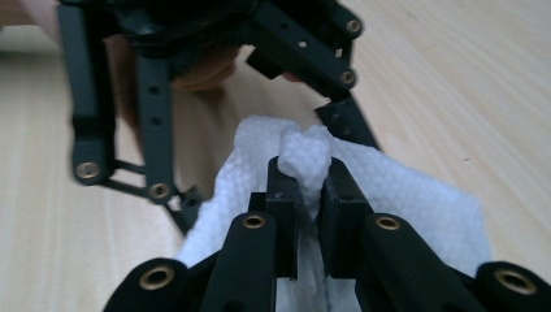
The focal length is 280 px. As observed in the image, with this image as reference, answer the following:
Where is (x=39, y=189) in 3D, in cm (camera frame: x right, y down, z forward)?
(-13.2, 1.9, 15.7)

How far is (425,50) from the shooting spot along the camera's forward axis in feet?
0.731

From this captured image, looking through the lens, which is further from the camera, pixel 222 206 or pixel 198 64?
pixel 198 64

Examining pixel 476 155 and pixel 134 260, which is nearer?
pixel 134 260

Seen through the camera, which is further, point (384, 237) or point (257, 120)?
point (257, 120)

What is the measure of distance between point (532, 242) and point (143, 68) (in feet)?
0.630

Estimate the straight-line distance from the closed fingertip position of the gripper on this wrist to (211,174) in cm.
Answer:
6.7

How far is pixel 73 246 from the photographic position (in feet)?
0.456

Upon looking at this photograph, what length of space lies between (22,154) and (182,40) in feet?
0.473

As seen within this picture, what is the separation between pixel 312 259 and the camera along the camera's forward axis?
82 mm

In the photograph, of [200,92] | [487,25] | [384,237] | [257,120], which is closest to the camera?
[384,237]

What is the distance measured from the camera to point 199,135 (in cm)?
17.7

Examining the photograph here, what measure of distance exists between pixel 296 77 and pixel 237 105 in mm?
75

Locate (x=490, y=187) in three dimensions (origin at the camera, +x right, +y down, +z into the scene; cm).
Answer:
(12.0, 1.8, 15.6)

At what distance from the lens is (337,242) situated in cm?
7.1

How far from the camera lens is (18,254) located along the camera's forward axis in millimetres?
137

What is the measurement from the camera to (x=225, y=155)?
16.9 centimetres

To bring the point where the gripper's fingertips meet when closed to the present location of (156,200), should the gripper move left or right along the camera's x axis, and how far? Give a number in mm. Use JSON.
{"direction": "left", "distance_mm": 49}

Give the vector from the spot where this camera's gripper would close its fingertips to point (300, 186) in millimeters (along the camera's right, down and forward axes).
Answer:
(-1, 2, -31)

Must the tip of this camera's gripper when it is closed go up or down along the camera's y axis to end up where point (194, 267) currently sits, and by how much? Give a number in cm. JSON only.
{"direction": "down", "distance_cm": 1.8}

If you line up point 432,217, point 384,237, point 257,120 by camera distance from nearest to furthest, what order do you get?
point 384,237
point 432,217
point 257,120

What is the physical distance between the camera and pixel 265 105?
0.191 meters

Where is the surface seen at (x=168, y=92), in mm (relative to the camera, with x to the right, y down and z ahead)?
(-37, -22, 97)

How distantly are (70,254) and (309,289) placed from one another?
12.4cm

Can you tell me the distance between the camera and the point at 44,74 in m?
0.208

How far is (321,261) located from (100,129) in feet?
0.261
